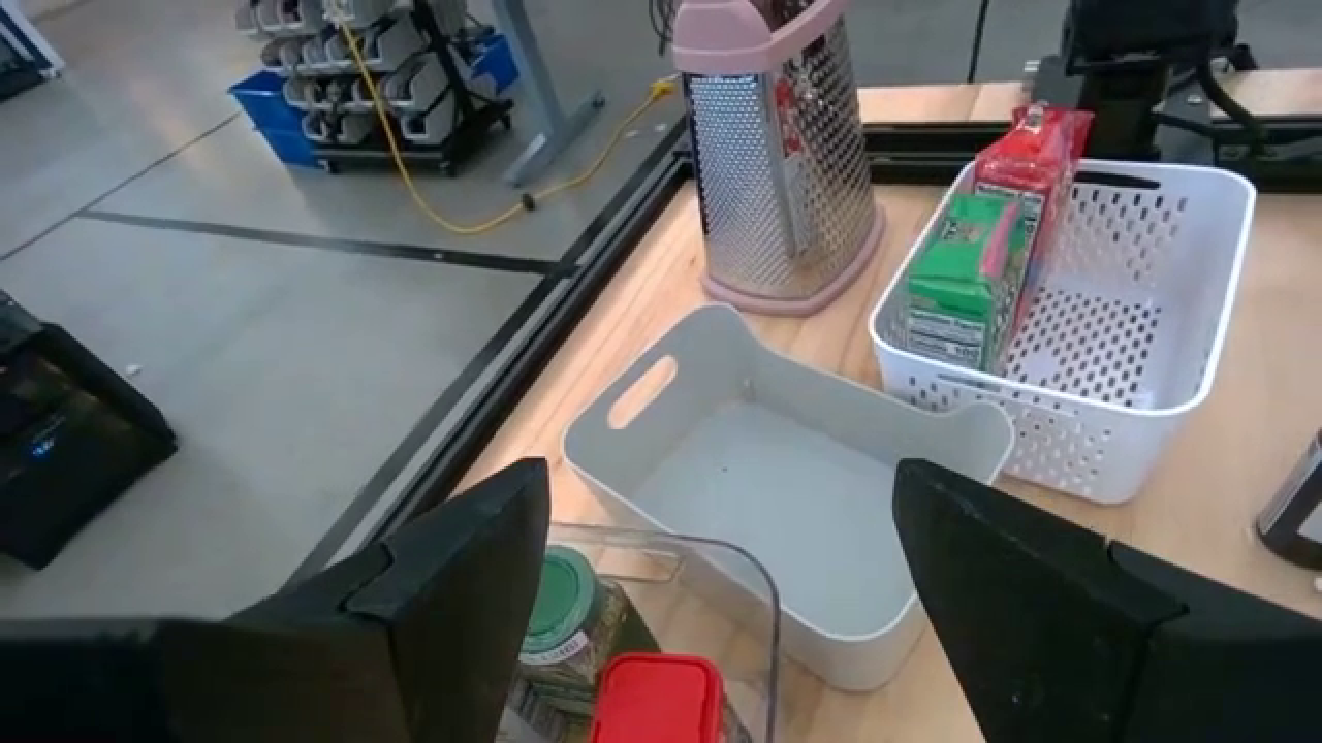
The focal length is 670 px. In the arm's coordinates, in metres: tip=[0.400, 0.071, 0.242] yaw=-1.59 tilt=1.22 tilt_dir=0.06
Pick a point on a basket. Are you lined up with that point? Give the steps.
Basket: pixel (1157, 413)
Where the gripper would land if lowered vertically: below the image
Error right in the image ≈ 0.171 m
Error up in the image ≈ 0.136 m
Image right, in the arm's axes = (cos(yaw), sin(yaw)) = (cos(-1.59), sin(-1.59)) = (-0.019, -1.000)
Image up, in the arm's axes = (-sin(yaw), cos(yaw)) = (1.000, -0.019)
Move = error right × image right + error up × image up = 0.171 × (-0.019, -1.000) + 0.136 × (1.000, -0.019) = (0.133, -0.174) m
Target = tip + move = (0.400, 0.071) + (0.133, -0.174) = (0.533, -0.103) m
Length of the move = √(0.133² + (-0.174)²) = 0.219 m
Lined up (within 0.02 m)? 0.219 ≥ 0.02, so no
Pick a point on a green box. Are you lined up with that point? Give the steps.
Green box: pixel (965, 283)
Where the gripper would land if lowered vertically: below the image
Error right in the image ≈ 0.106 m
Error up in the image ≈ 0.189 m
Image right, in the arm's axes = (cos(yaw), sin(yaw)) = (cos(-1.59), sin(-1.59)) = (-0.019, -1.000)
Image up, in the arm's axes = (-sin(yaw), cos(yaw)) = (1.000, -0.019)
Move = error right × image right + error up × image up = 0.106 × (-0.019, -1.000) + 0.189 × (1.000, -0.019) = (0.187, -0.110) m
Target = tip + move = (0.400, 0.071) + (0.187, -0.110) = (0.587, -0.039) m
Length of the move = √(0.187² + (-0.110)²) = 0.217 m
Lined up (within 0.02 m)? 0.217 ≥ 0.02, so no
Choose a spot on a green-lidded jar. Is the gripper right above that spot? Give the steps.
Green-lidded jar: pixel (552, 614)
Where the gripper would land if lowered vertically: below the image
Error right in the image ≈ -0.085 m
Error up in the image ≈ 0.065 m
Image right, in the arm's axes = (cos(yaw), sin(yaw)) = (cos(-1.59), sin(-1.59)) = (-0.019, -1.000)
Image up, in the arm's axes = (-sin(yaw), cos(yaw)) = (1.000, -0.019)
Move = error right × image right + error up × image up = -0.085 × (-0.019, -1.000) + 0.065 × (1.000, -0.019) = (0.067, 0.084) m
Target = tip + move = (0.400, 0.071) + (0.067, 0.084) = (0.467, 0.155) m
Length of the move = √(0.067² + 0.084²) = 0.107 m
Lined up (within 0.02 m)? 0.107 ≥ 0.02, so no
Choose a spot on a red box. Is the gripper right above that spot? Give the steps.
Red box: pixel (1027, 170)
Where the gripper would land if lowered vertically: below the image
Error right in the image ≈ 0.161 m
Error up in the image ≈ 0.261 m
Image right, in the arm's axes = (cos(yaw), sin(yaw)) = (cos(-1.59), sin(-1.59)) = (-0.019, -1.000)
Image up, in the arm's axes = (-sin(yaw), cos(yaw)) = (1.000, -0.019)
Move = error right × image right + error up × image up = 0.161 × (-0.019, -1.000) + 0.261 × (1.000, -0.019) = (0.258, -0.166) m
Target = tip + move = (0.400, 0.071) + (0.258, -0.166) = (0.658, -0.095) m
Length of the move = √(0.258² + (-0.166)²) = 0.307 m
Lined up (within 0.02 m)? 0.307 ≥ 0.02, so no
